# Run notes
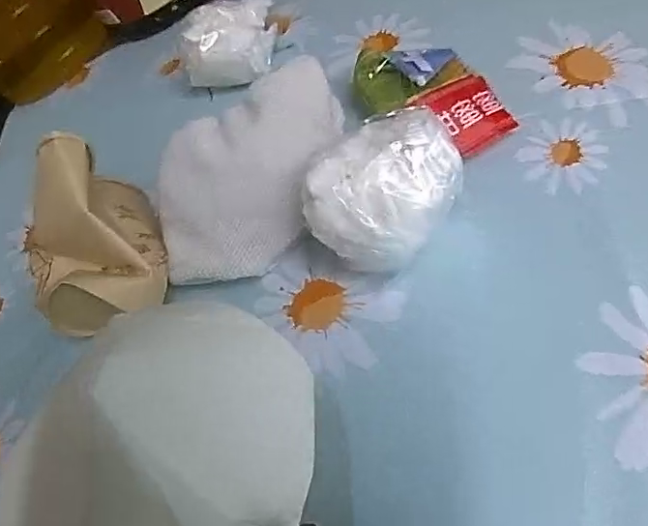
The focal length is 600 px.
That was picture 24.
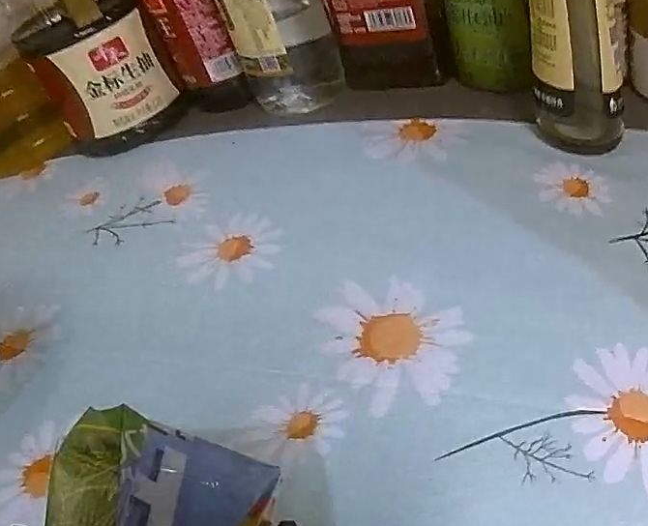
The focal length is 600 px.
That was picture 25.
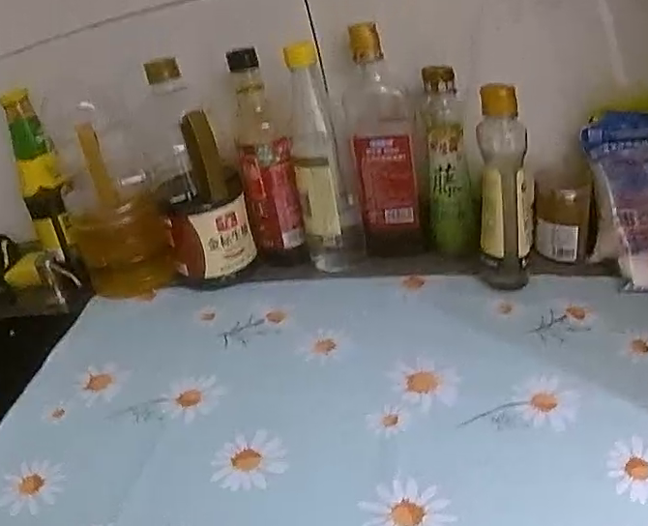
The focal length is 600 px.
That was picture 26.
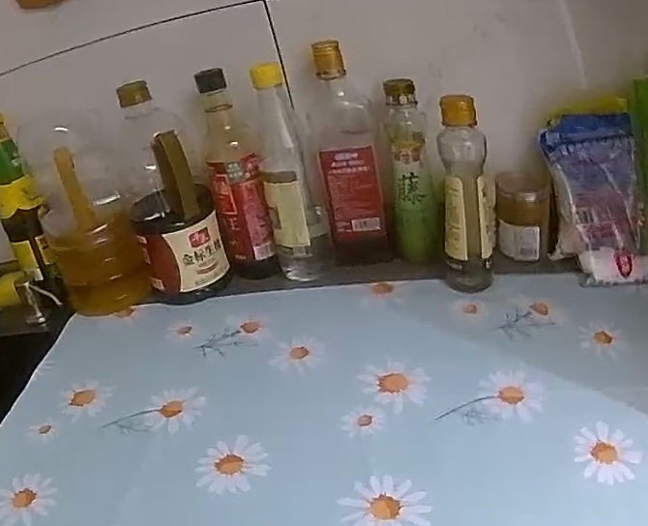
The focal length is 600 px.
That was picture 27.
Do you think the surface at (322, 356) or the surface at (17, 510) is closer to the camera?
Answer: the surface at (17, 510)
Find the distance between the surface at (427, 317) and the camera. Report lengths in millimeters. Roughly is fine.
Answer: ~594 mm
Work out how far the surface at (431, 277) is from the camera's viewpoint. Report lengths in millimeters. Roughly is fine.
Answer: ~658 mm
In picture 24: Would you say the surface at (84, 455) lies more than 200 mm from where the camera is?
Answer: no
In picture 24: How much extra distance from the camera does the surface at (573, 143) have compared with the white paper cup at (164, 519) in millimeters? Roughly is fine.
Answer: ~139 mm
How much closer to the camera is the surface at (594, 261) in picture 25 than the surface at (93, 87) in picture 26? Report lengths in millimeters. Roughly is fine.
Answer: 418 mm
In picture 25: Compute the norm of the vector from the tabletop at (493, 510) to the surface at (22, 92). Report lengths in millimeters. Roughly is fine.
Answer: ~438 mm
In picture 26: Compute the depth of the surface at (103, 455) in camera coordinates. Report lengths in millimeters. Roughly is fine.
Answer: ~449 mm
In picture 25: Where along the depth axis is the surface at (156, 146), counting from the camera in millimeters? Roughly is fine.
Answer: ~415 mm
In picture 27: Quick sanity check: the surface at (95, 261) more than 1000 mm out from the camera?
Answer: no
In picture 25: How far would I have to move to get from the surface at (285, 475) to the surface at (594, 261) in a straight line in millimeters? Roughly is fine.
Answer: ~166 mm
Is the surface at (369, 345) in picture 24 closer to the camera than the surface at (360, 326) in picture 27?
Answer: yes
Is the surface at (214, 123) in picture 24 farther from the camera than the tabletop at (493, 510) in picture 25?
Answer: yes
